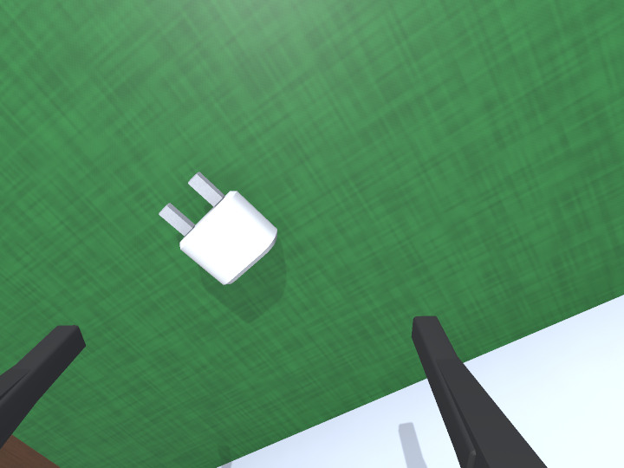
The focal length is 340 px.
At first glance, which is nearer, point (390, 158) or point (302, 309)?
point (390, 158)

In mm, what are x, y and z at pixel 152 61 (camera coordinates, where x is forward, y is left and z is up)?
(146, 68, 74)

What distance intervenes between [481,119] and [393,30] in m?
0.054

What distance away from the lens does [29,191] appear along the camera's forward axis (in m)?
0.172

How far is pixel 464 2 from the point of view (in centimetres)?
13.5

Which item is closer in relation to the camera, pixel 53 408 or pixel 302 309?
pixel 302 309

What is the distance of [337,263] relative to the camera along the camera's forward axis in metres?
0.185

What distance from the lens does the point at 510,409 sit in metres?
0.175

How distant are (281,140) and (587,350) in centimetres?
18.8

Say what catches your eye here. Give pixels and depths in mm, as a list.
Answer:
- charger (223, 232): 154 mm

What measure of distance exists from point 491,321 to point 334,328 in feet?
0.298

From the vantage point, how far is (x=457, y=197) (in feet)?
0.551

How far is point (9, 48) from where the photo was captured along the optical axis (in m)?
0.145

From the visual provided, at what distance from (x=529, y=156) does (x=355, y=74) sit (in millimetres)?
89

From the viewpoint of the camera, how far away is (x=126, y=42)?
0.471 feet

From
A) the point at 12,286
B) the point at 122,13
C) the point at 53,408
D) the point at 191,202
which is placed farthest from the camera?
the point at 53,408

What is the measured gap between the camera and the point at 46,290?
19.6cm

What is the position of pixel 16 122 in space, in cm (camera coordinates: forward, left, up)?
(15.8, 13.6, 5.1)
